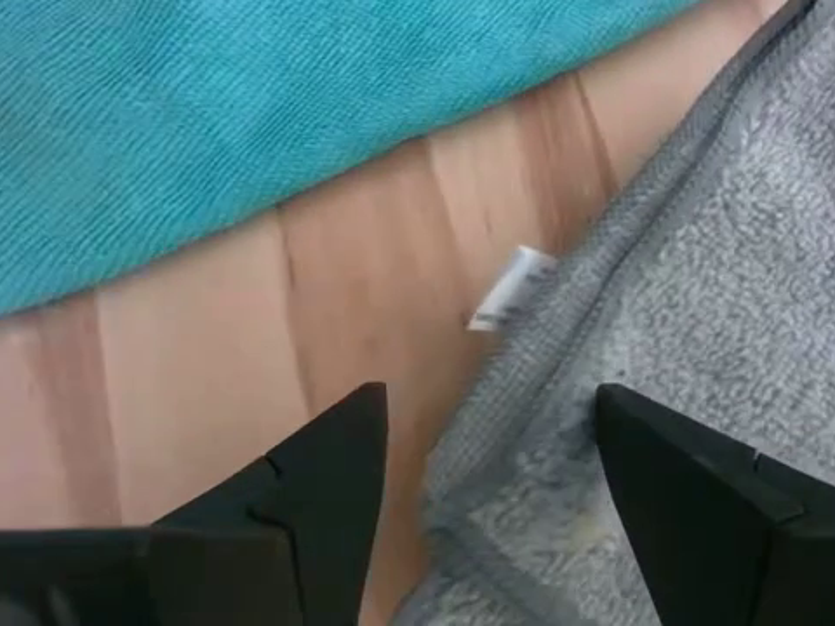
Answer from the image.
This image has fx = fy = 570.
[request] what's the forward distance to the teal towel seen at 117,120 from the fingertips along the gripper's axis
Don't use digits.
[reply] Two inches
[request] Check whether the white label sits less than 0.95 inches away from the jaw tips.
[reply] No
[request] How far are the gripper fingertips from the cloth seen at 781,287? Don't use digits.
[reply] Three inches
[request] You're looking through the wrist camera. How would you move to aim straight at the teal towel? Don't use digits.
[reply] Four inches left, then two inches up
